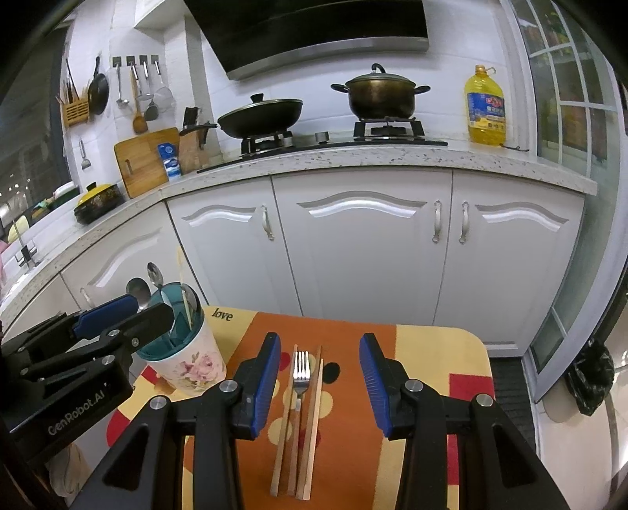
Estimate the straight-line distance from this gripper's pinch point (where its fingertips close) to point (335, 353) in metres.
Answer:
0.245

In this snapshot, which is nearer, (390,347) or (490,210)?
(390,347)

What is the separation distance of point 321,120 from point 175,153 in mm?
718

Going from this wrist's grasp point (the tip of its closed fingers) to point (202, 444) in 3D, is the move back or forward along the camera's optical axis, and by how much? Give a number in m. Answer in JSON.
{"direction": "back", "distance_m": 0.078}

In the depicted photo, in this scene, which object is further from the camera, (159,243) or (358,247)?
(159,243)

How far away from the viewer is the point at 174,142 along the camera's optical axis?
3.032 ft

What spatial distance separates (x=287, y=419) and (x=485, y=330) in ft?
2.367

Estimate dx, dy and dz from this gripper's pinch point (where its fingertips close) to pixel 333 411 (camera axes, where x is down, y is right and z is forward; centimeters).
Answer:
(13.5, 2.1, 15.0)

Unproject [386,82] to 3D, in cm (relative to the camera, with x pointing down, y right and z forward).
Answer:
(-57.8, 20.8, 51.4)

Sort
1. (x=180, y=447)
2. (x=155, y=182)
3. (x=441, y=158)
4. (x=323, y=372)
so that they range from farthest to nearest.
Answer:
(x=155, y=182), (x=441, y=158), (x=323, y=372), (x=180, y=447)

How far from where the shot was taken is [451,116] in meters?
0.736

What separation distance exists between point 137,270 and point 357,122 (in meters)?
0.886

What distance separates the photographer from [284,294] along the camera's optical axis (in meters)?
0.816

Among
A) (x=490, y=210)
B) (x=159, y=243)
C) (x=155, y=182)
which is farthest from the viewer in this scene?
(x=155, y=182)

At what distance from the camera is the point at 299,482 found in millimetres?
198

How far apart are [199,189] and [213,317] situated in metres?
0.428

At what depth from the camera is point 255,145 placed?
753 millimetres

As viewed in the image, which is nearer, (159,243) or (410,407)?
(410,407)

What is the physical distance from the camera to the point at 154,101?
29.30 inches

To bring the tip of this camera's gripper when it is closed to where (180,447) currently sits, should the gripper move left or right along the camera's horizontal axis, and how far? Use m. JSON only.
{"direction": "left", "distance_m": 0.049}

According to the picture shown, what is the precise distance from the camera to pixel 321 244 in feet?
2.160

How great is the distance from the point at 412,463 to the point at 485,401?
3.9cm

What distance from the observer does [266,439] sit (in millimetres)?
253

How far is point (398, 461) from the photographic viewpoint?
0.207 metres

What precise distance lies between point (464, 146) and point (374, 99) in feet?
0.988

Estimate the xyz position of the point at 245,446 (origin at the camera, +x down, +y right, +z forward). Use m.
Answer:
(0.214, -0.090, 0.245)

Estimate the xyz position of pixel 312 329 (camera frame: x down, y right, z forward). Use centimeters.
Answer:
(8.7, -0.6, 41.1)
